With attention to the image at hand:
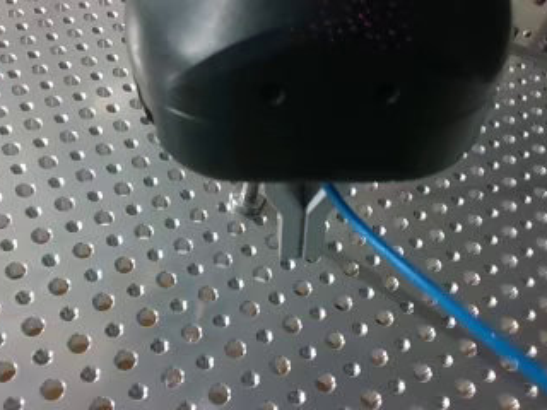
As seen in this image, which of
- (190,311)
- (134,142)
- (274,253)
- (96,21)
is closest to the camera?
(190,311)

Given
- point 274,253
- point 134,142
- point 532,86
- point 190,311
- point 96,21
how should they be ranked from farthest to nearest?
point 532,86, point 96,21, point 134,142, point 274,253, point 190,311

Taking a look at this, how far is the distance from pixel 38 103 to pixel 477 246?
0.25m

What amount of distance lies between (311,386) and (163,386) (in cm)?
6.1

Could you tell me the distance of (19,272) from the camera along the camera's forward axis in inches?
8.93

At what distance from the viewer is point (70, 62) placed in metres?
0.31

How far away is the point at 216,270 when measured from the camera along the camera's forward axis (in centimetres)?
24.1

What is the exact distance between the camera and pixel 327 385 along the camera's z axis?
218 millimetres

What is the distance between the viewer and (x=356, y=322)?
238 mm

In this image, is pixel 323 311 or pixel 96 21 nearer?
pixel 323 311

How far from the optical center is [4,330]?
0.676 feet

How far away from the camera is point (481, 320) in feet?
0.82

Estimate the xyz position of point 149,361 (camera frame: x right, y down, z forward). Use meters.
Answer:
(-0.051, 0.064, 0.209)

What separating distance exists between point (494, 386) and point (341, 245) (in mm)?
94

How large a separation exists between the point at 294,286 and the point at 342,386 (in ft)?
0.17

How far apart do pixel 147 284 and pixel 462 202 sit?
181mm

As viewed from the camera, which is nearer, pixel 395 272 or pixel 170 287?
pixel 170 287

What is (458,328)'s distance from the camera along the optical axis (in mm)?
246

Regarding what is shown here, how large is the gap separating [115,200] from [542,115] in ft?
0.95

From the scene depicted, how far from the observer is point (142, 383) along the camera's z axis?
0.667 ft

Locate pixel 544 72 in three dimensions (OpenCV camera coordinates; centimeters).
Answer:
(20.3, -9.9, 39.9)

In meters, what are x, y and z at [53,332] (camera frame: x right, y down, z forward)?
(-0.090, 0.052, 0.209)

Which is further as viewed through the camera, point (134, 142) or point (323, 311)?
point (134, 142)
